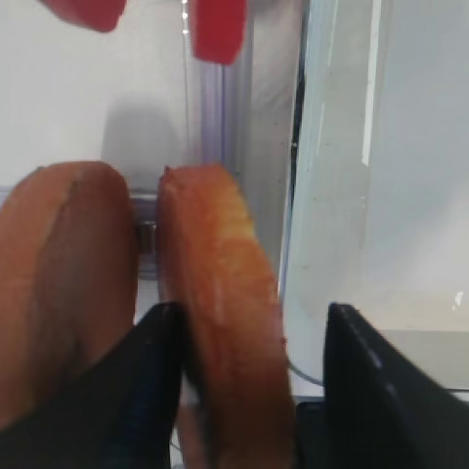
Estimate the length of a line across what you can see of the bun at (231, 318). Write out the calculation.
Actual size ~ 2.0 cm
Endpoints: (189, 327), (280, 308)
Apparent size = sqrt((280 - 189)**2 + (327 - 308)**2) = 93 px
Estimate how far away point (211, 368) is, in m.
0.091
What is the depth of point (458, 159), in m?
0.172
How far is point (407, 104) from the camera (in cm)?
16.2
